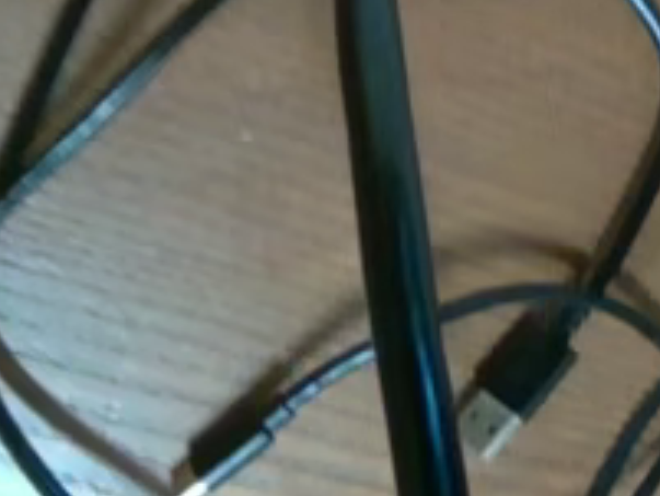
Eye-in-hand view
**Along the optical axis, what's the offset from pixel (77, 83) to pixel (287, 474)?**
It's 1.3 inches farther away.

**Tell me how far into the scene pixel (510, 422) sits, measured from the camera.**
Maybe 9.9 inches.

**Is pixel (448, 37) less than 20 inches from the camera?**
yes

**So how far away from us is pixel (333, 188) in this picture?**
Approximately 9.2 inches.

